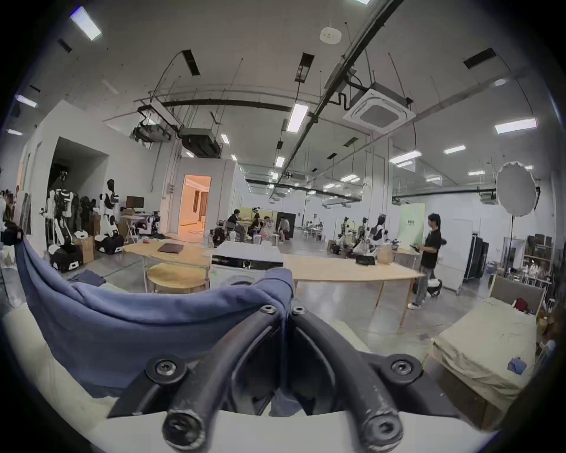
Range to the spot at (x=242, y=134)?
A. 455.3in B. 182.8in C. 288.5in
C
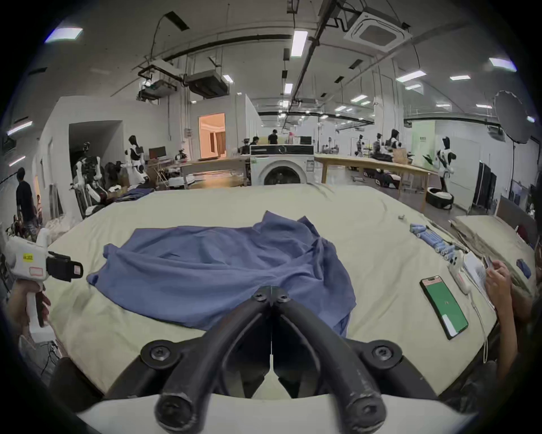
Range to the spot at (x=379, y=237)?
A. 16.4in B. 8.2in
A
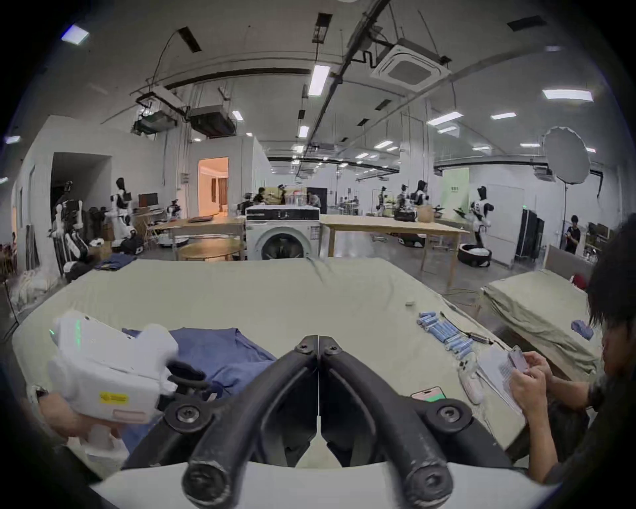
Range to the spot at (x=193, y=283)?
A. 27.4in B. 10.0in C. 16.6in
A
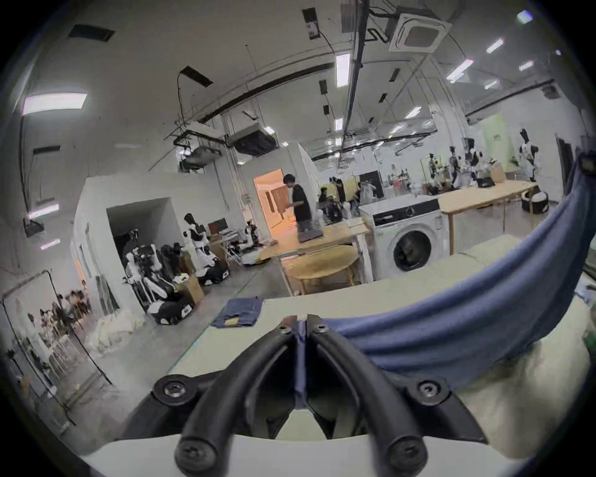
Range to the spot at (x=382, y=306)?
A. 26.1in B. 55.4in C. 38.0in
A
